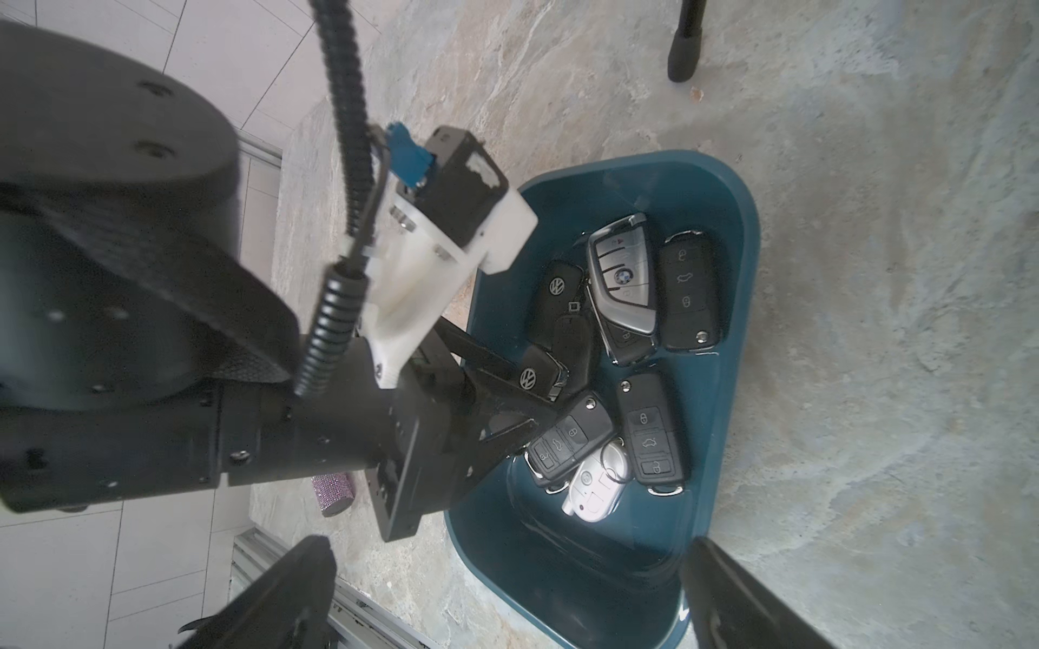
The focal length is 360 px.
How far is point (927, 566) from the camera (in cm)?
15.9
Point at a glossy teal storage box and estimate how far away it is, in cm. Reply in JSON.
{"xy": [590, 580], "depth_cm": 24.0}
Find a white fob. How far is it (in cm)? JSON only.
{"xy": [597, 483], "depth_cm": 24.7}
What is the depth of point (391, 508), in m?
0.155
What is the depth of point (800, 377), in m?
0.194
